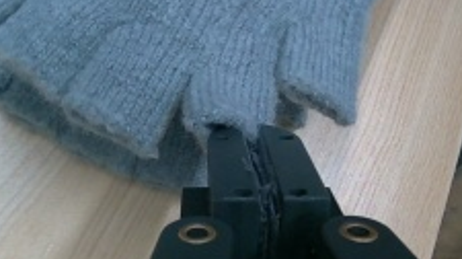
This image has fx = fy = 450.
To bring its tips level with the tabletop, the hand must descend 47 millimetres.
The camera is 144 millimetres above the tabletop.
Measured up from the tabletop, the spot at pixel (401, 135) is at 0 millimetres.
